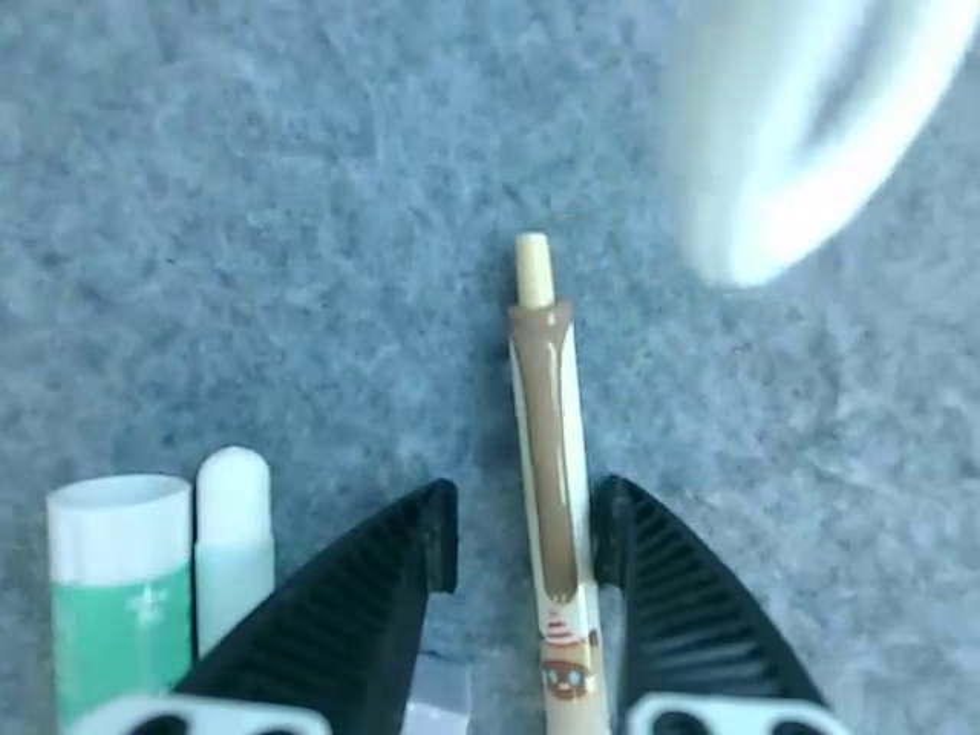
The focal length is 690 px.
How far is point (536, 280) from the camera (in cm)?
10.8
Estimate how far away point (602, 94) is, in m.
0.112
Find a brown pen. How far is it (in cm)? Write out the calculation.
Position in the image: (550, 444)
Edges: (524, 487), (587, 481)
Apparent size = √((587 − 524)² + (487 − 481)²) = 63 px
Real size ≈ 1.0 cm
Depth = focal length × real size ÷ apparent size = 690 × 1.0 ÷ 63 = 11.0 cm
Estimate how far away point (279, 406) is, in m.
0.115
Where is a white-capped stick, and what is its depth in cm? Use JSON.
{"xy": [235, 521], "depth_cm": 10.8}
